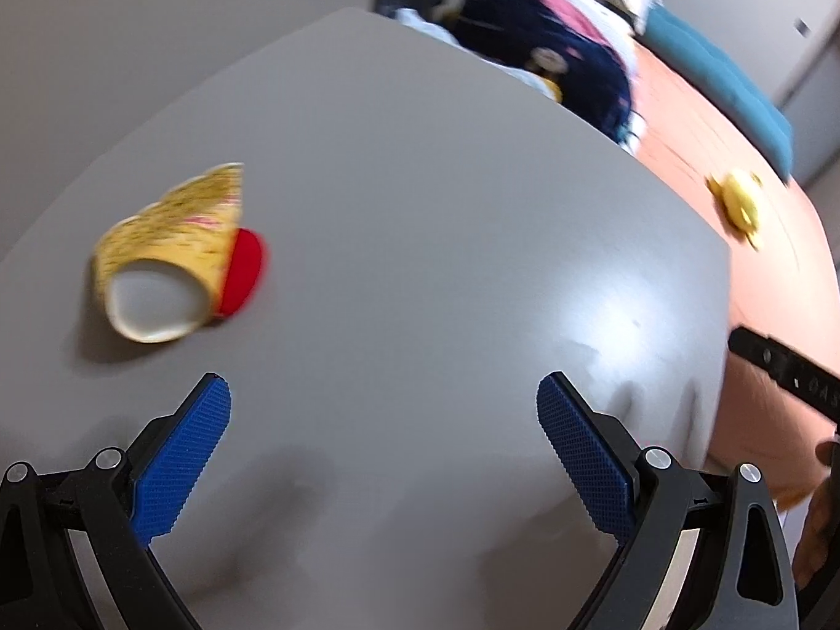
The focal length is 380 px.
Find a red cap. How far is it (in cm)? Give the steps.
Pixel: (243, 273)
Edges: (233, 315), (255, 232)
Apparent size = sqrt((255 - 233)**2 + (315 - 232)**2) = 86 px
True size ~ 4.5 cm
Distance = focal length * true size / apparent size = 380 * 4.5 / 86 = 19.9 cm
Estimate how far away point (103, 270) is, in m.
0.168
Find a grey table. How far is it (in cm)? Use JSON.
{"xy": [415, 227], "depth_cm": 22.8}
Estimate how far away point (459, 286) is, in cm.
21.5
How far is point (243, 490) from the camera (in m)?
0.152
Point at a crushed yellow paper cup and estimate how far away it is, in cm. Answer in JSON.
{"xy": [172, 252], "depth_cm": 14.4}
